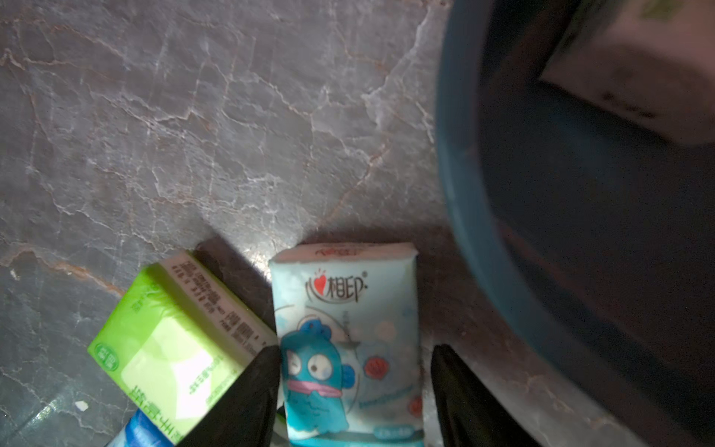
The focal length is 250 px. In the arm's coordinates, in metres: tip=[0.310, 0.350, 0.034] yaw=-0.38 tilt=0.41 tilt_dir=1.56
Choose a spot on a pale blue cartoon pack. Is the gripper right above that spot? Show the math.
Pale blue cartoon pack: pixel (343, 287)
Going straight down, the gripper lands at: (354, 362)
Error right in the picture: about -0.003 m
Error up in the picture: about 0.030 m
Picture right, in the arm's axes = (cos(yaw), sin(yaw)) = (cos(-0.38), sin(-0.38)) = (0.929, -0.371)
Picture up, in the arm's axes = (-sin(yaw), cos(yaw)) = (0.371, 0.929)
Move = error right * picture right + error up * picture up = -0.003 * (0.929, -0.371) + 0.030 * (0.371, 0.929) = (0.008, 0.029) m
New position = tip + move = (0.310, 0.350) + (0.008, 0.029) = (0.318, 0.379) m
Distance to move = sqrt(0.008^2 + 0.029^2) = 0.030 m
Lined up (within 0.02 m)? 0.030 >= 0.02, so no
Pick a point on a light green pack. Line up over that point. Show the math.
Light green pack: pixel (182, 337)
Going straight down, the gripper lands at: (354, 362)
Error right in the picture: about -0.067 m
Error up in the picture: about 0.008 m
Picture right, in the arm's axes = (cos(yaw), sin(yaw)) = (cos(-0.38), sin(-0.38)) = (0.929, -0.371)
Picture up, in the arm's axes = (-sin(yaw), cos(yaw)) = (0.371, 0.929)
Move = error right * picture right + error up * picture up = -0.067 * (0.929, -0.371) + 0.008 * (0.371, 0.929) = (-0.059, 0.032) m
New position = tip + move = (0.310, 0.350) + (-0.059, 0.032) = (0.251, 0.382) m
Distance to move = sqrt((-0.059)^2 + 0.032^2) = 0.067 m
Lined up before moving (within 0.02 m)? 0.067 >= 0.02, so no
